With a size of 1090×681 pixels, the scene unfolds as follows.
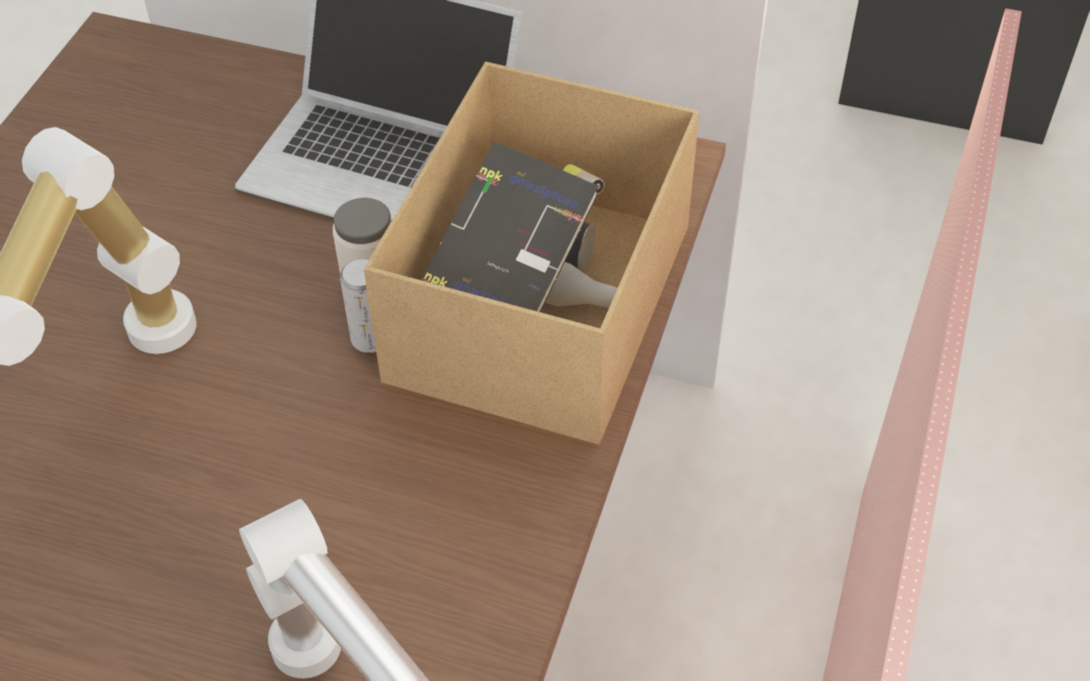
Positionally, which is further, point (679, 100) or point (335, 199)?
point (679, 100)

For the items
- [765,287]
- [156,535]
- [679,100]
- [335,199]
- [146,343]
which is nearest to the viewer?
[156,535]

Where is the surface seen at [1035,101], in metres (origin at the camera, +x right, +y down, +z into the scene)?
(1.097, -0.535, 3.225)

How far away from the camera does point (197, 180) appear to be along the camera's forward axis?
2120 millimetres

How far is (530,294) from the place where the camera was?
1806mm

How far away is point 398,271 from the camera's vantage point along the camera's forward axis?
1.815 meters

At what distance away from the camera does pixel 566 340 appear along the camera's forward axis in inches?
66.00

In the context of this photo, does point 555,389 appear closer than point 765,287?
Yes

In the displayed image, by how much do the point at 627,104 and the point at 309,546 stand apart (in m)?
0.803

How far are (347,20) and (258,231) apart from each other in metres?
0.357

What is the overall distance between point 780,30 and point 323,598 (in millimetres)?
2545

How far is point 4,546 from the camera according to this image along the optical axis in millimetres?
1726

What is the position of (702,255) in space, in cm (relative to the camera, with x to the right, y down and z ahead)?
(28.4, -15.3, 259.3)

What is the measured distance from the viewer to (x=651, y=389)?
2874 mm

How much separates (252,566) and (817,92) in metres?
2.306

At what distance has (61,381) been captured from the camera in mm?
1884

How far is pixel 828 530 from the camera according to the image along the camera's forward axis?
2.663 m

